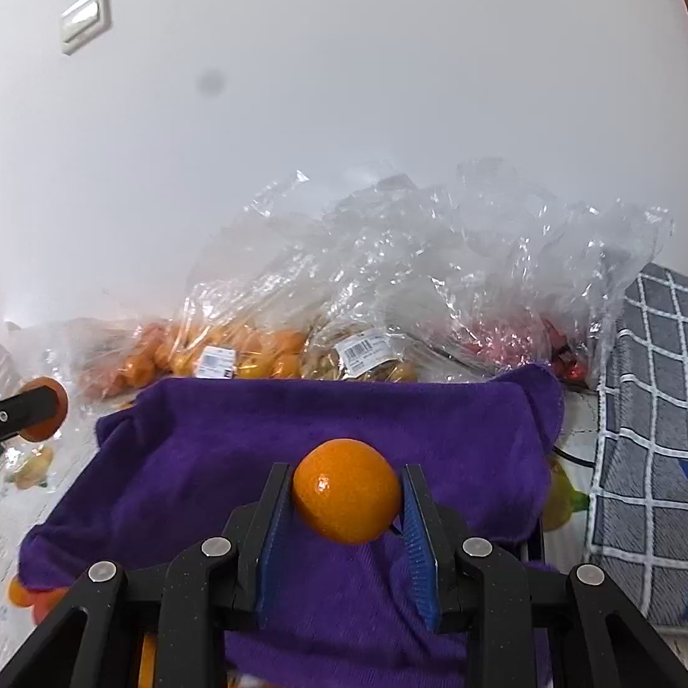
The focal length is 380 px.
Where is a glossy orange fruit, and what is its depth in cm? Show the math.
Pixel: (347, 491)
Endpoints: (308, 453), (385, 529)
Span in pixels = sqrt((385 - 308)**2 + (529 - 453)**2) = 108 px
True span ~ 3.3 cm
Depth = focal length * true span / span in pixels = 380 * 3.3 / 108 = 11.6 cm
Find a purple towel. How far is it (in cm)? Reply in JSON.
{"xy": [195, 449], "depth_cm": 31.1}
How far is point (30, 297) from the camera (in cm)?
52.1
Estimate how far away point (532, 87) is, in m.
0.285
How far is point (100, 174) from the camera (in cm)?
39.1
